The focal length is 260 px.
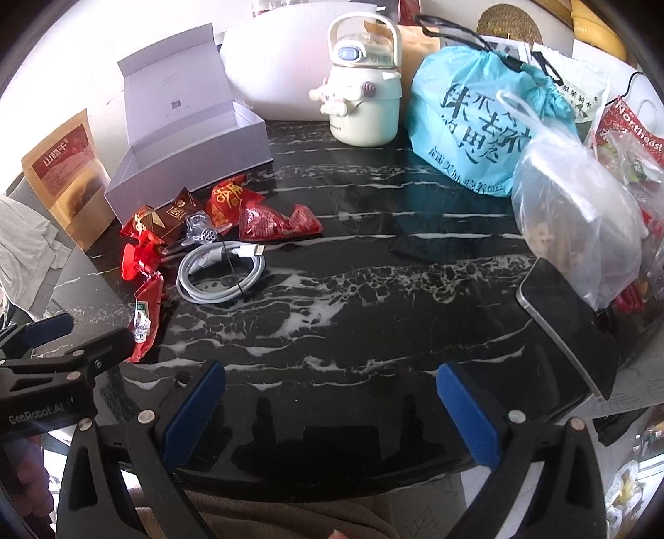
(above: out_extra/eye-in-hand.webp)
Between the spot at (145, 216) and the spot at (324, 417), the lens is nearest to the spot at (324, 417).
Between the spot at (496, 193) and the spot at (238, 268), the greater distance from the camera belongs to the spot at (496, 193).
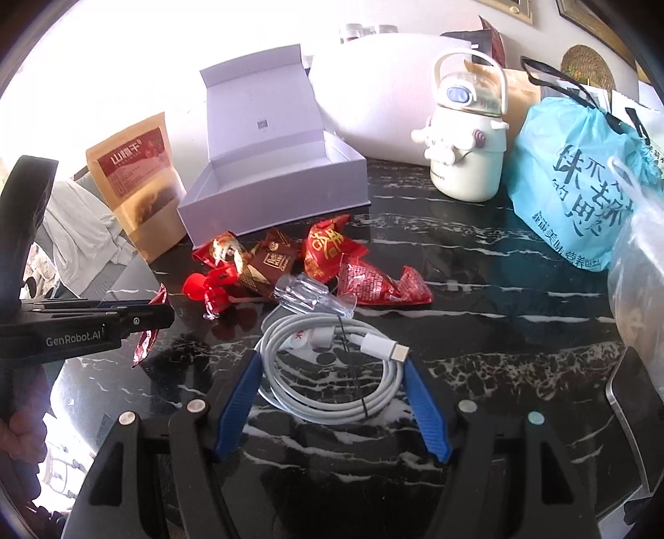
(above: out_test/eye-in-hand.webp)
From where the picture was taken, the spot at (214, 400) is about 7.5 cm away.
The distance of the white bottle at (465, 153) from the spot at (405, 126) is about 16.7 cm.
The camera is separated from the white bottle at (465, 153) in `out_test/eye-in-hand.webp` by 22.5 cm.
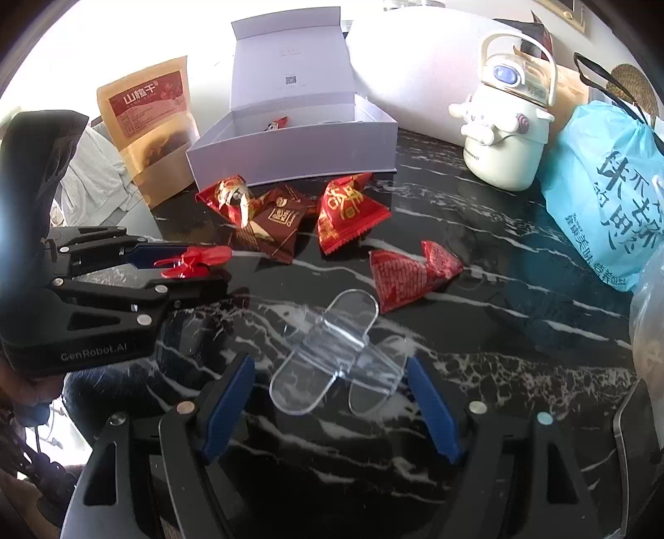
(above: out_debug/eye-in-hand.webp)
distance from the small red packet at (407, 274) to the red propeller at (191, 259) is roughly 12.9 cm
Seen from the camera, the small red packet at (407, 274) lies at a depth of 13.9 cm.
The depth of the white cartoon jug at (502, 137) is 17.9 cm.
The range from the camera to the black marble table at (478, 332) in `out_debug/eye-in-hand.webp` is 13.1 cm.
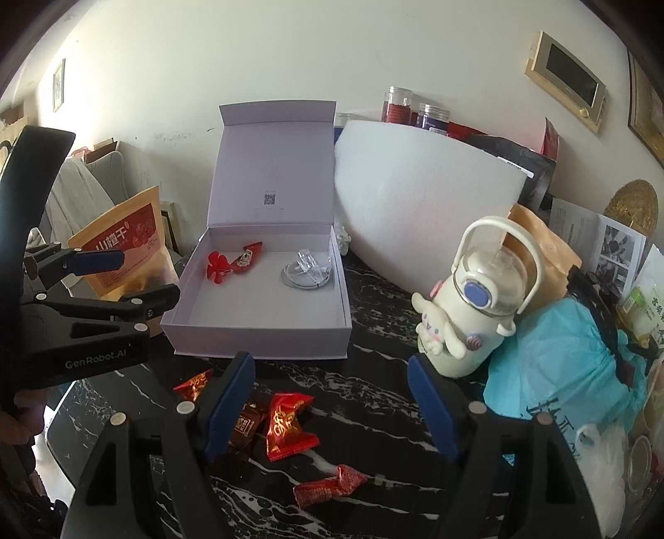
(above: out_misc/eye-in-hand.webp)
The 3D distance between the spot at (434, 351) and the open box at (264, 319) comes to 21.8 cm.
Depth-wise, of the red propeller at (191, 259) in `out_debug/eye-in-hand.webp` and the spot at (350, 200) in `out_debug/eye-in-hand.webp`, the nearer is the red propeller at (191, 259) in `out_debug/eye-in-hand.webp`.
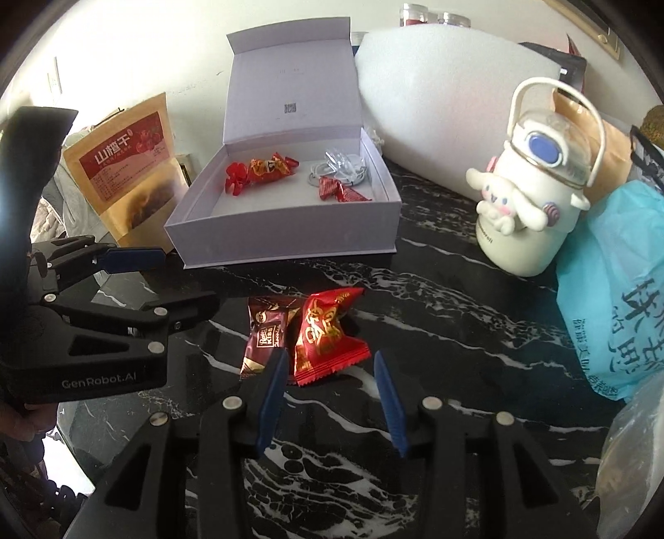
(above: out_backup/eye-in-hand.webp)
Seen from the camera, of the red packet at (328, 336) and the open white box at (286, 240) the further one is the open white box.
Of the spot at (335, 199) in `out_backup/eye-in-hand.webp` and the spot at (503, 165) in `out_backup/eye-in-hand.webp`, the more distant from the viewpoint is the spot at (335, 199) in `out_backup/eye-in-hand.webp`.
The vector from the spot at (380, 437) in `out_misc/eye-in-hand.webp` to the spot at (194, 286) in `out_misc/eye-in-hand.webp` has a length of 32.5 cm.
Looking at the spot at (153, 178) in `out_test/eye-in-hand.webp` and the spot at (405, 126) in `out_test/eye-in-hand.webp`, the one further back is the spot at (405, 126) in `out_test/eye-in-hand.webp`.
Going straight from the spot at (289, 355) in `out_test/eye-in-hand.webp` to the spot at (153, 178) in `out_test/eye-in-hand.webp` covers 28.3 cm.
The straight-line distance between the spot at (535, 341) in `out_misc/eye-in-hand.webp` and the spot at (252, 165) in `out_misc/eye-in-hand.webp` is 49.2 cm.
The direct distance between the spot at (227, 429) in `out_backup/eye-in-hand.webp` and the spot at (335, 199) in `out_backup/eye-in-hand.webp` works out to 28.2 cm.
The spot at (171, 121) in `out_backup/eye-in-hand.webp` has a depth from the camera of 64.4 cm.
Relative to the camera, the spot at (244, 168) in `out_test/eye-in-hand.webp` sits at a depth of 42.1 cm.
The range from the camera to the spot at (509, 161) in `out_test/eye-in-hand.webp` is 25.4 cm.
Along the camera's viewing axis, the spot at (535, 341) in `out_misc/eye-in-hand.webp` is 18.5 cm out.
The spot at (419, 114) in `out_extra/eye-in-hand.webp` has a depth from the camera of 26.6 cm.
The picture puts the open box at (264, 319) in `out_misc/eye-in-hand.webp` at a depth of 33.6 cm.
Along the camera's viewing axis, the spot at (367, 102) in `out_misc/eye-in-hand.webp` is 45.6 cm out.
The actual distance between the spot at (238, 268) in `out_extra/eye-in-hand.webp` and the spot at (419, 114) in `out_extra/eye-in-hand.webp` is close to 29.5 cm.
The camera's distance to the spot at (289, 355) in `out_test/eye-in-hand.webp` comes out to 16.6 cm.
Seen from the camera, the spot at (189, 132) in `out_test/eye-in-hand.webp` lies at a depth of 63.0 cm.
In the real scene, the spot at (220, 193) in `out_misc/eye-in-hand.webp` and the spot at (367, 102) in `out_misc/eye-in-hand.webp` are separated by 37.6 cm, point to point.
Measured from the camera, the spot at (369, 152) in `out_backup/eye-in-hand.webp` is 30.6 cm away.
